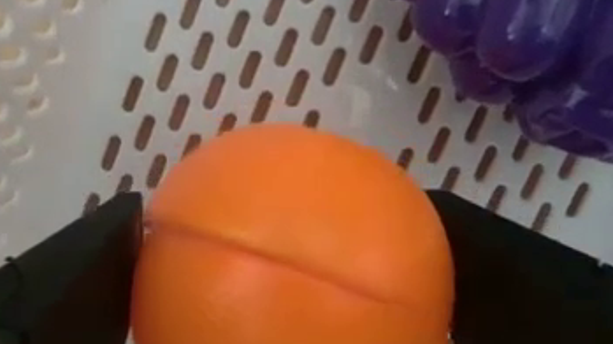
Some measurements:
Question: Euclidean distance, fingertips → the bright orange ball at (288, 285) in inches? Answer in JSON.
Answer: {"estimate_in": 1.4}

